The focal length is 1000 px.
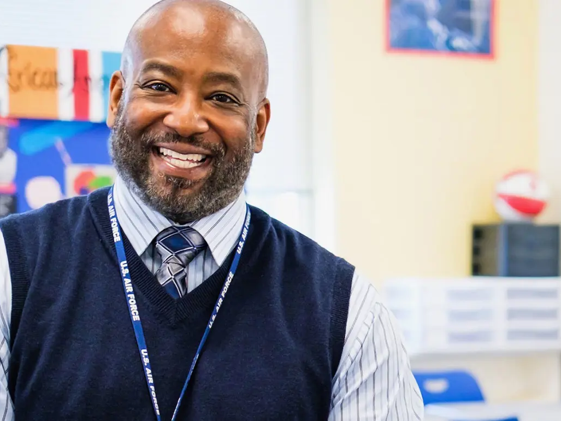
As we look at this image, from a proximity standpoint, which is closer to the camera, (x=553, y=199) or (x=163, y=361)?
(x=163, y=361)

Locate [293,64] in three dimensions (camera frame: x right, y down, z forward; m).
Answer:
(0.05, -0.62, 4.27)

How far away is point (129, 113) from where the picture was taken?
1.34 m

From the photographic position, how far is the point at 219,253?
138 cm

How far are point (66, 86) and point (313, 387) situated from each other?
2785 millimetres

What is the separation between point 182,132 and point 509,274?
313 centimetres

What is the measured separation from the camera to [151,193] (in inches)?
53.2

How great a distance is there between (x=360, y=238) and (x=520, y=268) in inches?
27.5

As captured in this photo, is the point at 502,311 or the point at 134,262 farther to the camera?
the point at 502,311

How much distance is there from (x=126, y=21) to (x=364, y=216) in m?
1.25

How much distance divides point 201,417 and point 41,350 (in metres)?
0.22

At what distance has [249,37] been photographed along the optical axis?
1354 mm

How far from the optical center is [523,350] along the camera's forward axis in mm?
4241

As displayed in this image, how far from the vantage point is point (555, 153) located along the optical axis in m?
4.37

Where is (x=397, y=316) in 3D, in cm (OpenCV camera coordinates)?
(49, 44, 417)

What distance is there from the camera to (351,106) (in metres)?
4.18

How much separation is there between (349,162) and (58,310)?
2.98m

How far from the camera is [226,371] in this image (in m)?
1.30

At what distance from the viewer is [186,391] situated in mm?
1288

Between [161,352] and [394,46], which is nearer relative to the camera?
[161,352]

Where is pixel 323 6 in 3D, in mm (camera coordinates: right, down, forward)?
(181, -853, 4203)
